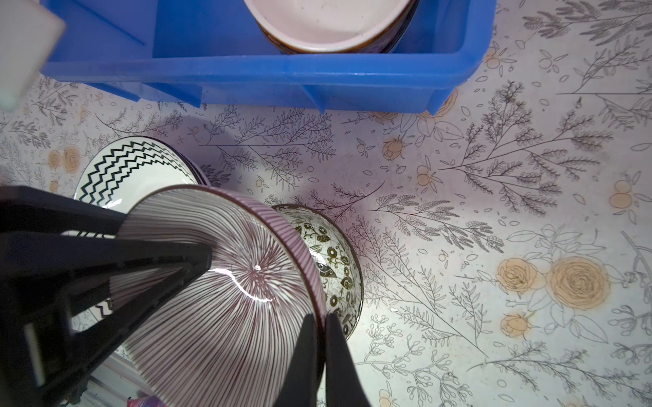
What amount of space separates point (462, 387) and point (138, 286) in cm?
26.2

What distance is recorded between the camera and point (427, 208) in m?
0.209

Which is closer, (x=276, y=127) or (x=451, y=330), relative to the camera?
(x=451, y=330)

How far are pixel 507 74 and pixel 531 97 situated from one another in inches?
1.01

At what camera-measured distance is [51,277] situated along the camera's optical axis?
0.075 m

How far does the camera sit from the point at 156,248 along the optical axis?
0.347 feet

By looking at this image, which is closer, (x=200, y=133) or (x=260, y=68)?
(x=260, y=68)

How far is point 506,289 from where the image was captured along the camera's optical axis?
0.632 ft

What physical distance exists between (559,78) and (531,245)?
0.420 feet

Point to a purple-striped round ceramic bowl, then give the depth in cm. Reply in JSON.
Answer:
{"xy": [247, 282], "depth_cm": 14.7}

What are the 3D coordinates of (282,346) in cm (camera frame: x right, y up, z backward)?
(-2.3, -7.9, -13.0)

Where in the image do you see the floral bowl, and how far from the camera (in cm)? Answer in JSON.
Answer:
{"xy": [339, 260], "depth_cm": 21.5}

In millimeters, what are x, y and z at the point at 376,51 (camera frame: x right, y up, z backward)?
(36, 91, -152)

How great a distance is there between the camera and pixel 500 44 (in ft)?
0.637

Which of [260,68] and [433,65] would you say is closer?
[433,65]

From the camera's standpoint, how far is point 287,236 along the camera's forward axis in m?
0.092

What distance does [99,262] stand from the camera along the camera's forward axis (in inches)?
3.33

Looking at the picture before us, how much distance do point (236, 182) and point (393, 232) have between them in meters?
0.179

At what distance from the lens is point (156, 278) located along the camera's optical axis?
127mm
